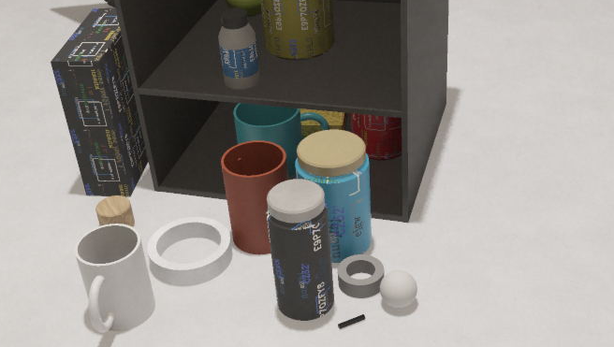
- depth at the jar at pixel x=300, y=249 (inches): 34
- farther target (the point at x=54, y=113, the point at x=552, y=346): point at x=54, y=113
- depth reading for the point at x=363, y=151 (inches): 37
- the point at x=128, y=33/the point at x=220, y=110 closer to camera: point at x=128, y=33
- distance from camera to the point at x=370, y=108 (inches): 38
- the point at x=360, y=112 camera depth (inches): 38
- range the point at x=360, y=112 to the jar at pixel x=300, y=249 (inches): 8
